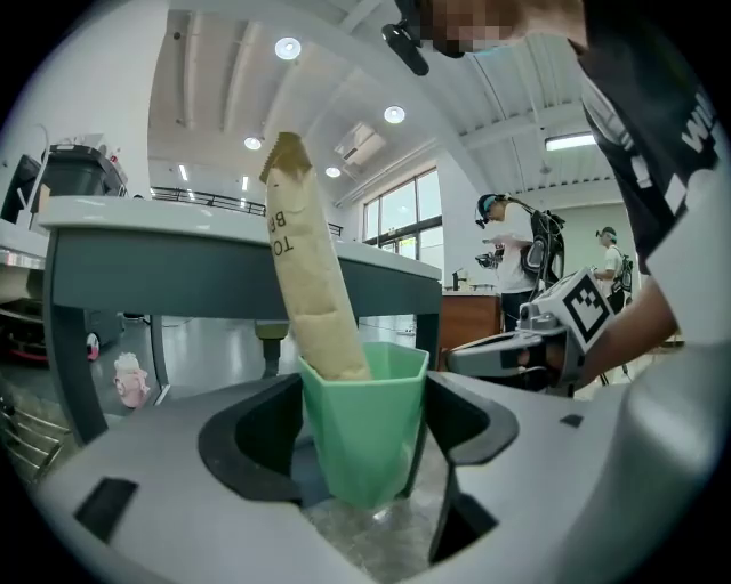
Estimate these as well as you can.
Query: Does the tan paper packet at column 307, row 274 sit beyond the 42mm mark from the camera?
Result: yes
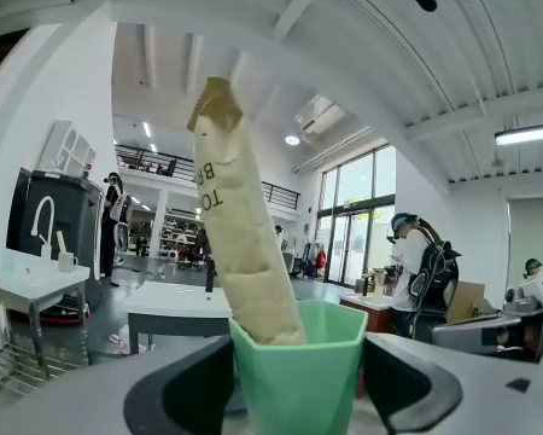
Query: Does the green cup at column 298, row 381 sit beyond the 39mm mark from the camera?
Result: yes
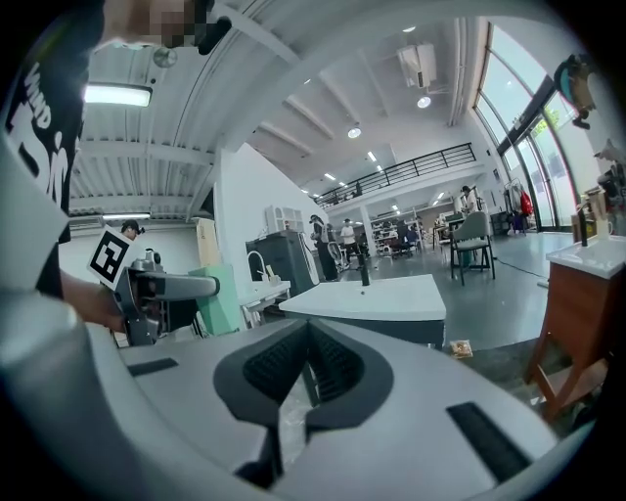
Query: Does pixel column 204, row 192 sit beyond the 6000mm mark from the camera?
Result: no
